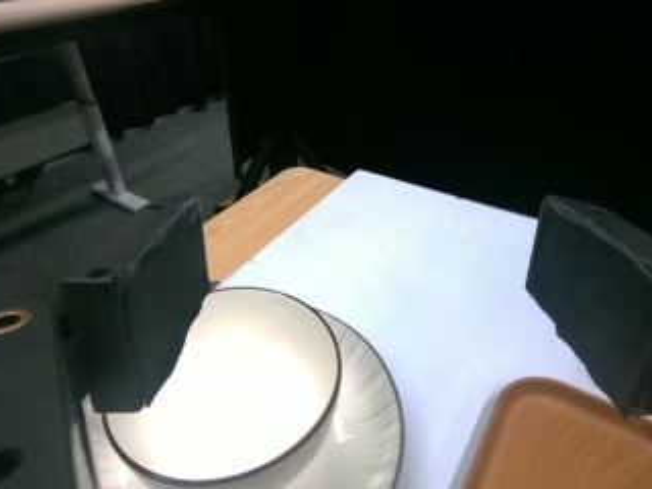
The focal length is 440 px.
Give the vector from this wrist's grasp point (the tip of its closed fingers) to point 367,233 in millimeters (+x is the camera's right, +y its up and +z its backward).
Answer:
(33, 6, -326)

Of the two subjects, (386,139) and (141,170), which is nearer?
(386,139)

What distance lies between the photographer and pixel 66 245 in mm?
1563

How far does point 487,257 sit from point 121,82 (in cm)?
226.0

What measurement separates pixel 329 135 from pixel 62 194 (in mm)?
1278

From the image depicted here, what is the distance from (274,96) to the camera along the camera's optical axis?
1.202 meters

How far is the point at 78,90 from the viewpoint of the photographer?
1.506 metres

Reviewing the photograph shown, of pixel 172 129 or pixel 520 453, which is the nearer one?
pixel 520 453

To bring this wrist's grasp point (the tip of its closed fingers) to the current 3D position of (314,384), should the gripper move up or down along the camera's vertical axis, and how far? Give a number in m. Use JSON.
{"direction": "down", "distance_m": 0.081}

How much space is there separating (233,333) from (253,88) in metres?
1.243

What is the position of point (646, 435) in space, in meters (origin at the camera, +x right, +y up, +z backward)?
(0.190, -0.113, -0.254)

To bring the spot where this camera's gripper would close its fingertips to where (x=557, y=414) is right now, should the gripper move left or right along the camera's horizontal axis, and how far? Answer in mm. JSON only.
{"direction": "right", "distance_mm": 137}

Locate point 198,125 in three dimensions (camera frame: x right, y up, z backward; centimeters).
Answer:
(-69.3, 65.1, -243.2)

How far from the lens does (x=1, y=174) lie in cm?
142.8

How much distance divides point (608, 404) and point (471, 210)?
0.238 meters

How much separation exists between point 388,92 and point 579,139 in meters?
0.416

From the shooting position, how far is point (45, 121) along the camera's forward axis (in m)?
1.479

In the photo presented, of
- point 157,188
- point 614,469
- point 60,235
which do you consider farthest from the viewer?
point 157,188

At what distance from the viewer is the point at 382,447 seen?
23.7 centimetres

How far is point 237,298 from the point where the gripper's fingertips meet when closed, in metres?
0.170

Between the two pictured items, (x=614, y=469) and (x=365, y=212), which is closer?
(x=614, y=469)

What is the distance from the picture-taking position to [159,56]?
229.5cm

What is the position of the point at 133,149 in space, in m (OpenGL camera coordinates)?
(-0.941, 0.464, -2.186)

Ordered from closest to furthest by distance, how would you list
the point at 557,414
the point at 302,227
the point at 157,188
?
the point at 557,414
the point at 302,227
the point at 157,188

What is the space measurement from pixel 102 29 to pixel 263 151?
56.7cm

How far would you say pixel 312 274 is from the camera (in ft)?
1.271

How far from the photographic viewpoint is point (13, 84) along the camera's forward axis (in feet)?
5.393
